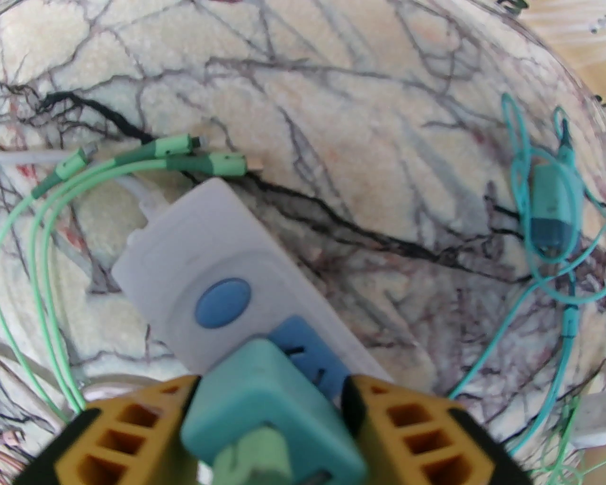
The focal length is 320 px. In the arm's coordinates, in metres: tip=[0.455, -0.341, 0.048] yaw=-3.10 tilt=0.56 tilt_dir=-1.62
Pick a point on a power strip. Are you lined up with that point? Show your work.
Power strip: pixel (189, 237)
Where the gripper would land: (259, 379)
Error right in the image ≈ -0.021 m
Error up in the image ≈ 0.045 m
Image right, in the arm's axes = (cos(yaw), sin(yaw)) = (cos(-3.10), sin(-3.10)) = (-0.999, -0.042)
Image up, in the arm's axes = (-sin(yaw), cos(yaw)) = (0.042, -0.999)
Move = error right × image right + error up × image up = -0.021 × (-0.999, -0.042) + 0.045 × (0.042, -0.999) = (0.023, -0.044) m
New position = tip + move = (0.455, -0.341) + (0.023, -0.044) = (0.478, -0.385) m
Length of the move = √(0.023² + (-0.044)²) = 0.050 m
Lined up (within 0.02 m)? 0.050 ≥ 0.02, so no
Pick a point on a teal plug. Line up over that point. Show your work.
Teal plug: pixel (255, 407)
Where the gripper would land: (259, 379)
Error right in the image ≈ -0.003 m
Error up in the image ≈ 0.010 m (measured in the arm's xy plane; from this camera angle, the point appears below the landing spot)
Image right, in the arm's axes = (cos(yaw), sin(yaw)) = (cos(-3.10), sin(-3.10)) = (-0.999, -0.042)
Image up, in the arm's axes = (-sin(yaw), cos(yaw)) = (0.042, -0.999)
Move = error right × image right + error up × image up = -0.003 × (-0.999, -0.042) + 0.010 × (0.042, -0.999) = (0.003, -0.010) m
New position = tip + move = (0.455, -0.341) + (0.003, -0.010) = (0.458, -0.351) m
Length of the move = √(0.003² + (-0.010)²) = 0.010 m
Lined up already (within 0.02 m)? 0.010 < 0.02, so yes
